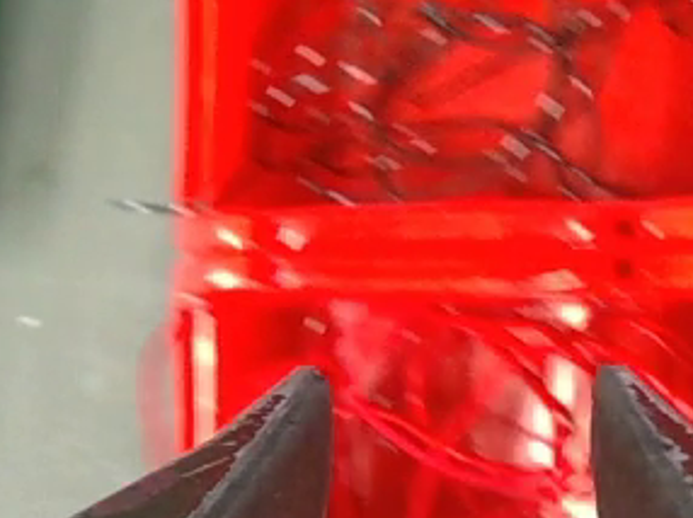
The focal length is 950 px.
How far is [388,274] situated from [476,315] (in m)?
0.073

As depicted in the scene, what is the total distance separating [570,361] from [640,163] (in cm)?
6.4

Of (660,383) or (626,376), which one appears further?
(660,383)

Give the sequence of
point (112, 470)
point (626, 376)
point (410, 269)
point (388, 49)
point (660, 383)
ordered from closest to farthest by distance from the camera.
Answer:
point (626, 376) < point (410, 269) < point (660, 383) < point (388, 49) < point (112, 470)

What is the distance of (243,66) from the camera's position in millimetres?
298

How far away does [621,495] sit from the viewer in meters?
0.117

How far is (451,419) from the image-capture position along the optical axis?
0.301m

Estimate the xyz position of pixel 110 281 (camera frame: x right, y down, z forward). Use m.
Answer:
(-0.083, 0.008, 0.356)

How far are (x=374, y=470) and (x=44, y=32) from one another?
0.203m

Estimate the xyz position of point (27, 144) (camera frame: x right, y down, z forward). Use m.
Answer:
(-0.116, -0.043, 0.371)

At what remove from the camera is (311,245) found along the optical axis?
23.8 cm

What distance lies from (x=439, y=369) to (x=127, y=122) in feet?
0.481

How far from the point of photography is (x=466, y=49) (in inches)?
11.81

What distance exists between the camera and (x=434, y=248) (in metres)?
0.225

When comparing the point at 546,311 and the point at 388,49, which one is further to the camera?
the point at 388,49

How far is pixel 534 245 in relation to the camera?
21.6cm

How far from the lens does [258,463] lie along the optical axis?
104 mm

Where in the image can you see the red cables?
(461, 395)
